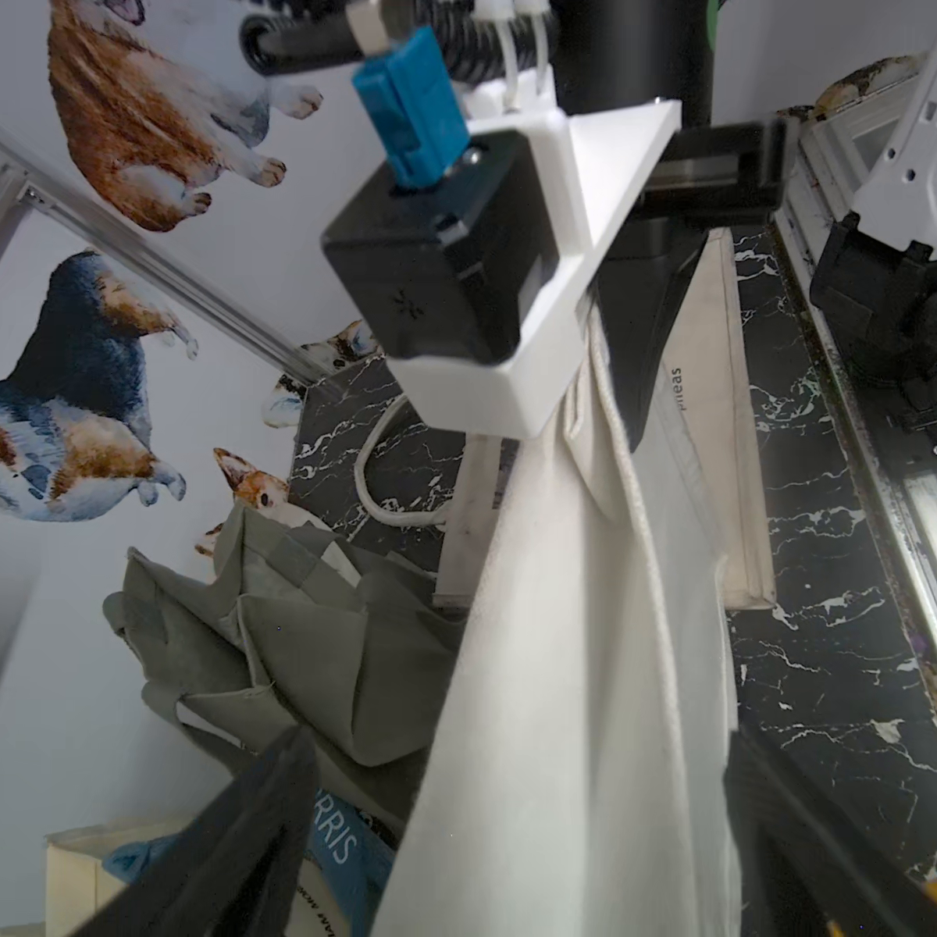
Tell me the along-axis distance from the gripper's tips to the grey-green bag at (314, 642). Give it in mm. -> Still 195 mm.
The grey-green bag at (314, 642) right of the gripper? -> No
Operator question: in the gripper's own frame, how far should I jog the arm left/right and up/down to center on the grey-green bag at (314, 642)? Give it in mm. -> The gripper should go 138 mm to the left and 169 mm down.
